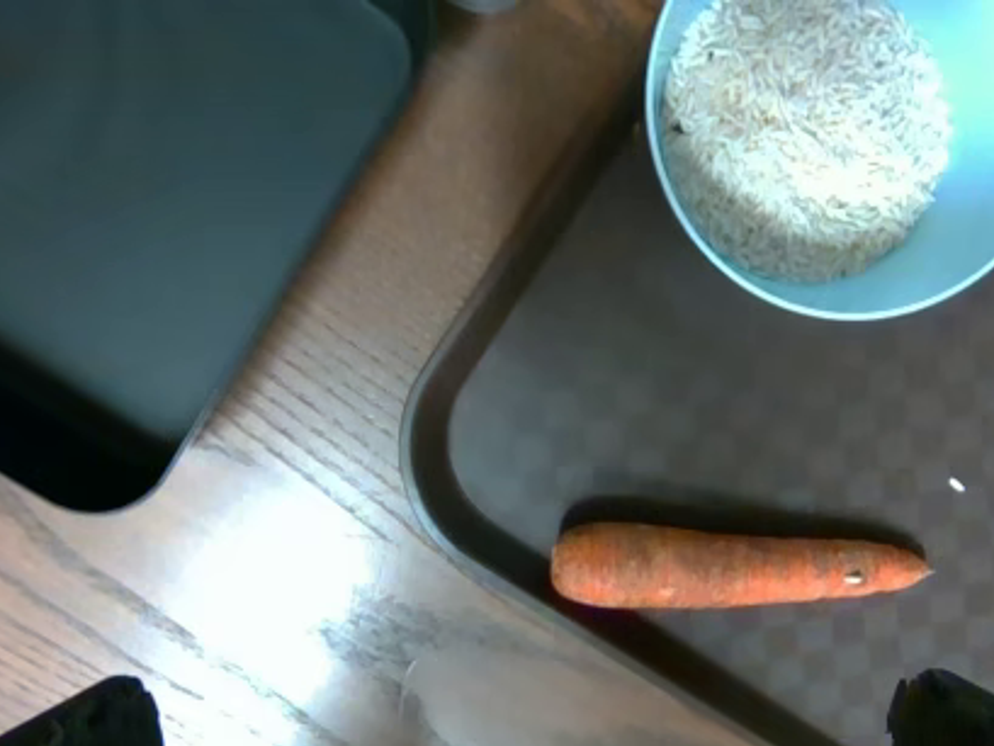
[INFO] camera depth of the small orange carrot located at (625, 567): 25.1 cm
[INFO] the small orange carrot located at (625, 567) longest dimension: 12.8 cm
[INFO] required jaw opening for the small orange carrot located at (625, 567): 2.3 cm
